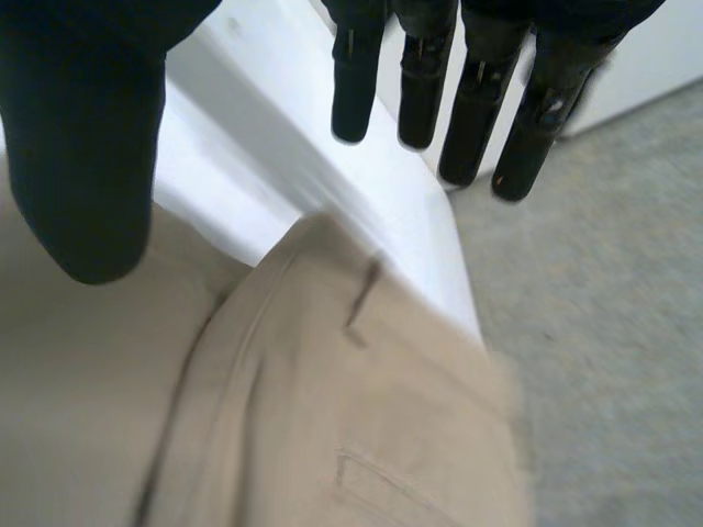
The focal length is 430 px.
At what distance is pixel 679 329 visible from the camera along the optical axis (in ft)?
1.874

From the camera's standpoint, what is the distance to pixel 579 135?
803 millimetres

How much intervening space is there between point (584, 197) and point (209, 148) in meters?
0.667

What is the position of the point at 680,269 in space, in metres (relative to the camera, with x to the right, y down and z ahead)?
(0.470, 0.014, 0.604)

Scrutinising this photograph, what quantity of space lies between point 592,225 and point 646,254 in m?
0.093

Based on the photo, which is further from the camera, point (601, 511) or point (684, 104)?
point (684, 104)

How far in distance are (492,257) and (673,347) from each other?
30.1 centimetres

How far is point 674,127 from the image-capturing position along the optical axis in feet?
2.321

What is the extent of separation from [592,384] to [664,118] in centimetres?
47.7

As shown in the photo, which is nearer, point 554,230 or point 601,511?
point 601,511

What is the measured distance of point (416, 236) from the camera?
1.990ft

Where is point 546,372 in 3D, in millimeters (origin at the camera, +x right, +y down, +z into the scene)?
(295, 168, 640)

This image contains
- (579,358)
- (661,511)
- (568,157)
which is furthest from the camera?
(568,157)

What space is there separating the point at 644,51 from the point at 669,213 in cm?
26.4

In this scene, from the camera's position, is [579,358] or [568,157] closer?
[579,358]

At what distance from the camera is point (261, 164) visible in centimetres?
34.9

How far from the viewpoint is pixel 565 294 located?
26.73 inches

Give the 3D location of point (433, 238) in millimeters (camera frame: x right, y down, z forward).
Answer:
(134, -33, 678)

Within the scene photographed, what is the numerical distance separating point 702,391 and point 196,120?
644 mm

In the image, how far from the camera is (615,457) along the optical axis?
546mm

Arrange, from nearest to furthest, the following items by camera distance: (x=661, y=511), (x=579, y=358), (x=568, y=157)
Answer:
(x=661, y=511) < (x=579, y=358) < (x=568, y=157)

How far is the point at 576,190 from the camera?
754 millimetres

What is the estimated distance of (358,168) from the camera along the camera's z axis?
1.686ft
